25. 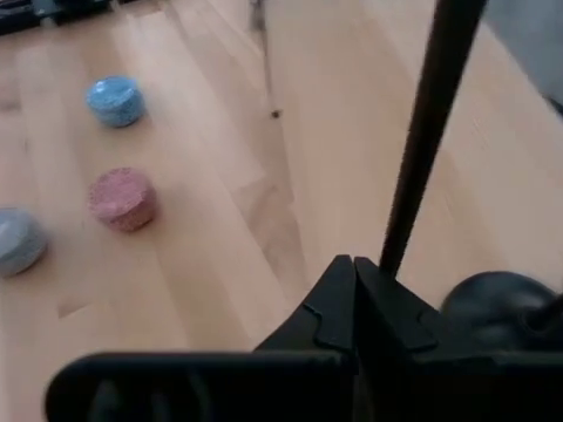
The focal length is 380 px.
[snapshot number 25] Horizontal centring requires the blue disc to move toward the right.
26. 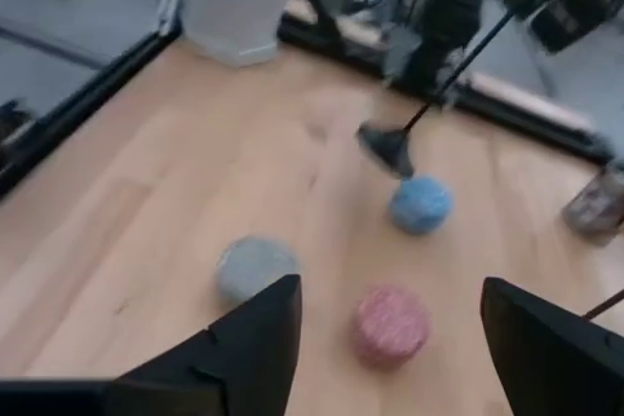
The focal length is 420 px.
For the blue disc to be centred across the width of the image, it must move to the left.
